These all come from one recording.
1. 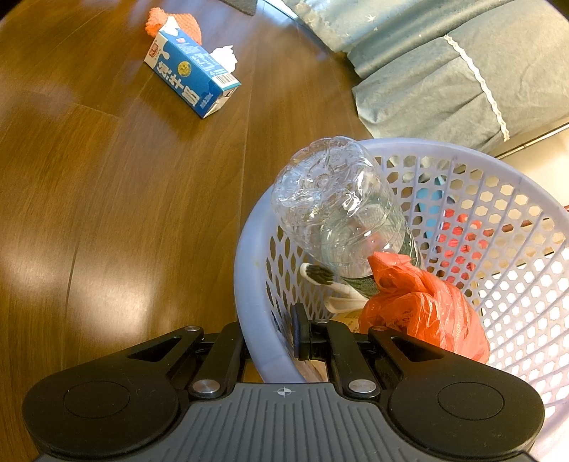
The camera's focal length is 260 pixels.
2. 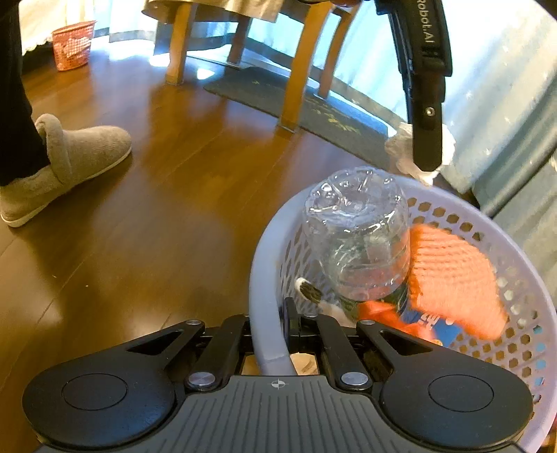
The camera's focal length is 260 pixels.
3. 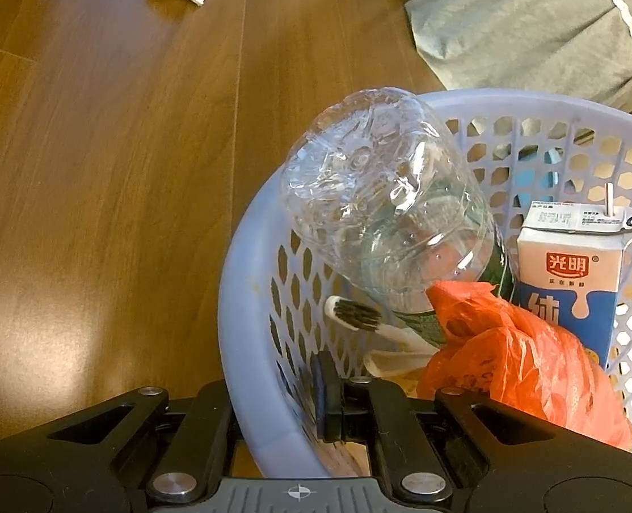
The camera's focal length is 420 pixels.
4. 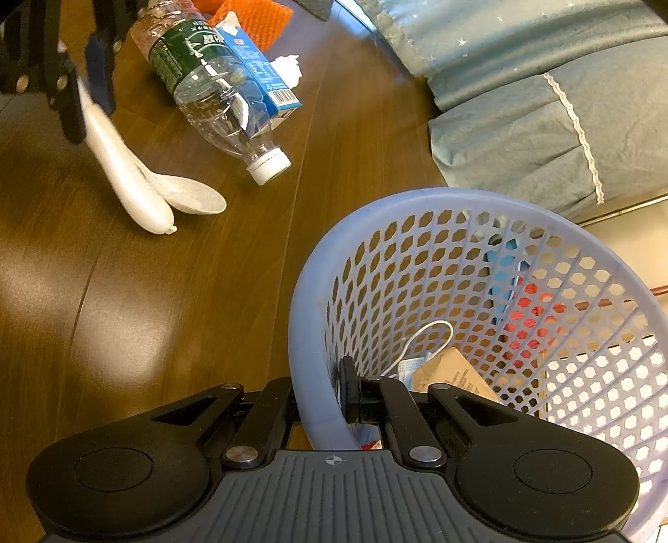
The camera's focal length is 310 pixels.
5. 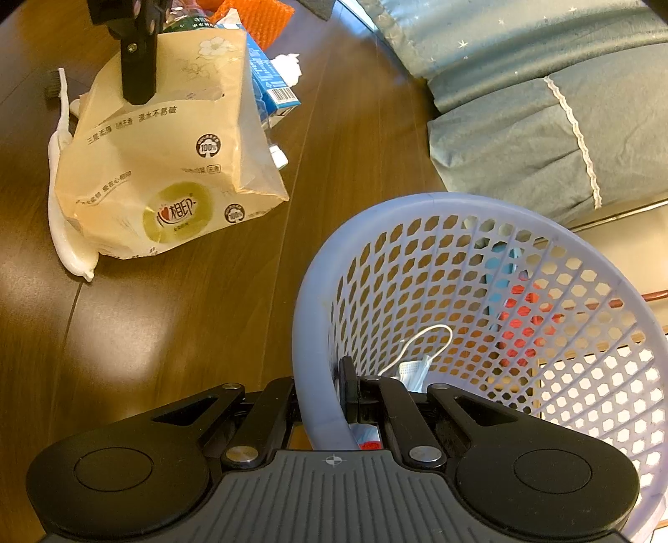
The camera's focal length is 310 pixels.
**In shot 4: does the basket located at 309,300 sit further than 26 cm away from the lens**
No

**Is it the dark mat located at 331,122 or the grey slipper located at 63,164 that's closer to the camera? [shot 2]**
The grey slipper

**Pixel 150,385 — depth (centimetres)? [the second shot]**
5.1 cm

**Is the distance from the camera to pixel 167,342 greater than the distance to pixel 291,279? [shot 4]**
No

